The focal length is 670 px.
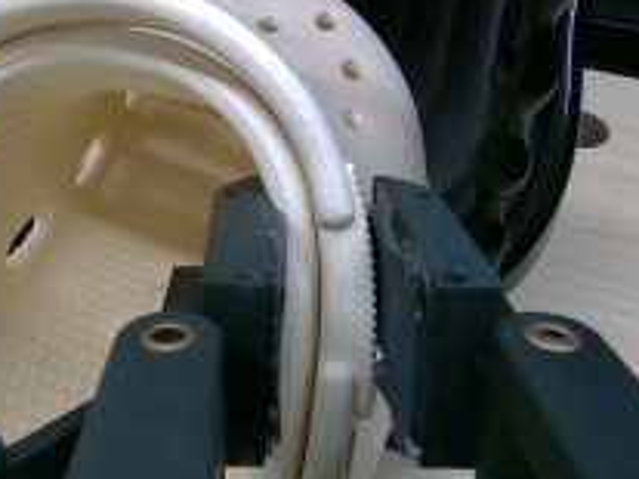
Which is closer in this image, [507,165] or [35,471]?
[35,471]

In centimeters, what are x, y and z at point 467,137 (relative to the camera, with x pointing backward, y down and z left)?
(-24.6, -3.7, -5.3)

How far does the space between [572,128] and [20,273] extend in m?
0.178

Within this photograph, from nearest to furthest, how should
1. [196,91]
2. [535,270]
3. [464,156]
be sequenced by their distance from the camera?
[196,91]
[464,156]
[535,270]

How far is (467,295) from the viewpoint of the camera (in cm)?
7.7

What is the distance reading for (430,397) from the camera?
0.081 metres

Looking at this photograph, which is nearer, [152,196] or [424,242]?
[424,242]

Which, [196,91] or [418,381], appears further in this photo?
[196,91]

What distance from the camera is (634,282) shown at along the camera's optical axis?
0.361 m

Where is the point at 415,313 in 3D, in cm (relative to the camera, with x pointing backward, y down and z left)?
(-8.1, 0.9, -1.1)

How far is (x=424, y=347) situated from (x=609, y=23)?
1179 mm

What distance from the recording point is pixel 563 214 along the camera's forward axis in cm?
39.7

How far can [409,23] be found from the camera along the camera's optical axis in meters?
0.267

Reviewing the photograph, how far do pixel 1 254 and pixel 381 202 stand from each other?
108mm

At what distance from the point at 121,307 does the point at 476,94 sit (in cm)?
15.0

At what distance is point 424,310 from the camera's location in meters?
0.079

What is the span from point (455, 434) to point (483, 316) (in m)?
0.015

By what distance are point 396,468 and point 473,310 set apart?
0.731 feet

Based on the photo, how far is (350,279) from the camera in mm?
94

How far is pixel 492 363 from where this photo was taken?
0.074 metres

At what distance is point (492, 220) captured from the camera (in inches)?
8.04

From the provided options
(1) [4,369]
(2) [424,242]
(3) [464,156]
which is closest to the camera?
(2) [424,242]

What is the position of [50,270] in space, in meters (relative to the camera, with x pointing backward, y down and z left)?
(-0.181, 0.009, 0.074)
